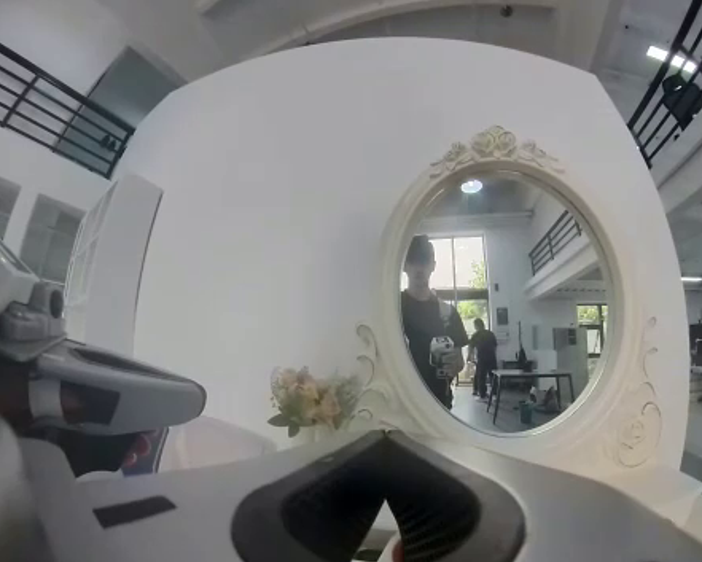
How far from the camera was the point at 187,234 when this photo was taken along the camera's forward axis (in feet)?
2.855

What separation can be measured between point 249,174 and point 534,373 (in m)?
0.992

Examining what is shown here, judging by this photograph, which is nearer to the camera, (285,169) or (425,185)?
(425,185)

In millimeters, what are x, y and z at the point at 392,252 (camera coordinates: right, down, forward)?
(84, -60, 489)

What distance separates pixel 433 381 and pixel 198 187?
1119 millimetres

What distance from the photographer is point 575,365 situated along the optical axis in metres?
0.330

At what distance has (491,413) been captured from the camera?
369mm

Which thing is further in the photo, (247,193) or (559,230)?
(247,193)

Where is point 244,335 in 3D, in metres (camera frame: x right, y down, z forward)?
(-0.304, 0.146, 0.653)

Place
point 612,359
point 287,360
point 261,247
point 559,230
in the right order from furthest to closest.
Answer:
1. point 261,247
2. point 287,360
3. point 559,230
4. point 612,359

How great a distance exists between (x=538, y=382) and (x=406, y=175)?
54.3 centimetres

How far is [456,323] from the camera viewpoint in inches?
17.68

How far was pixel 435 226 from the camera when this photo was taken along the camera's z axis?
0.507m

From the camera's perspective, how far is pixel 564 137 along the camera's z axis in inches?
16.19

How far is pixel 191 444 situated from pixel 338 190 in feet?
2.843

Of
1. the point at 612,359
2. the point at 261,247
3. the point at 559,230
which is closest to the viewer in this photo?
the point at 612,359

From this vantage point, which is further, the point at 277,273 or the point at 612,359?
the point at 277,273

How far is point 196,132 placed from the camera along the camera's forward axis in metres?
1.136

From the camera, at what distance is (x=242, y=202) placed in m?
0.764

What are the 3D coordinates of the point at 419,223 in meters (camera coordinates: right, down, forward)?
(0.147, -0.128, 0.508)

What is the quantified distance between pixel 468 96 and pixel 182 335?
117.3 centimetres

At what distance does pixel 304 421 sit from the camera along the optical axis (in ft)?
1.408

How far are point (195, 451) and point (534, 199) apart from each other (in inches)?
45.33
